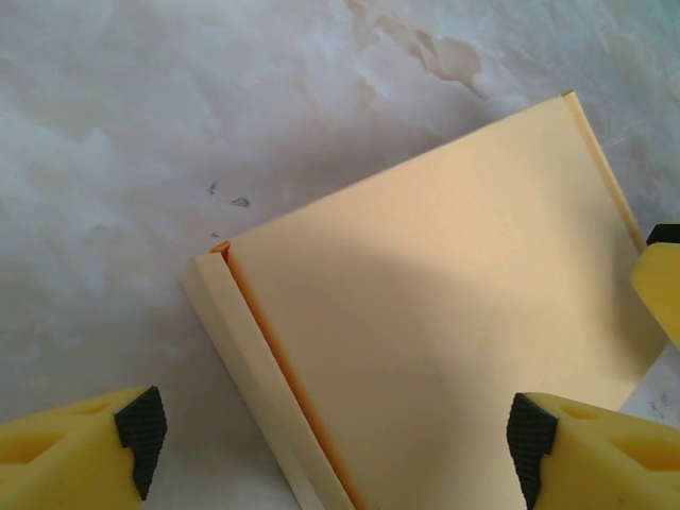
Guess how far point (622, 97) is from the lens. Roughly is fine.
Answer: The depth of point (622, 97) is 0.26 meters.
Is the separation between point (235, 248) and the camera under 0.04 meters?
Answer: no
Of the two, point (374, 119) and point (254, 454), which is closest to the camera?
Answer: For point (374, 119) versus point (254, 454), closer to the camera is point (254, 454).
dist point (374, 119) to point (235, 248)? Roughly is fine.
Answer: The direct distance between point (374, 119) and point (235, 248) works out to 0.10 meters.
